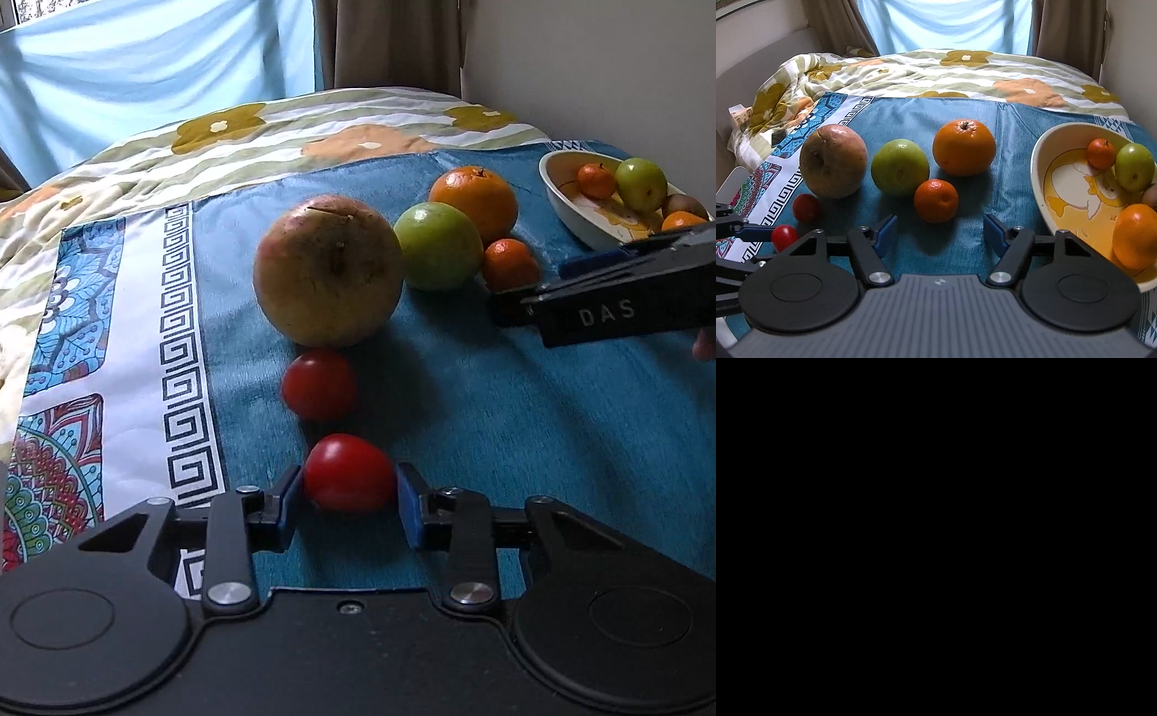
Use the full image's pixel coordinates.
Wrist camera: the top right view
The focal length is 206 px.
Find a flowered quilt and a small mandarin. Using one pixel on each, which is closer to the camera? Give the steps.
Flowered quilt: at (936, 72), depth ≈ 92.0 cm
Small mandarin: at (936, 200), depth ≈ 15.7 cm
Depths: 15.7 < 92.0
Closer: small mandarin
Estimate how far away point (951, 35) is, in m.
1.283
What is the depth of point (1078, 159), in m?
0.199
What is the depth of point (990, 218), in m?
0.129
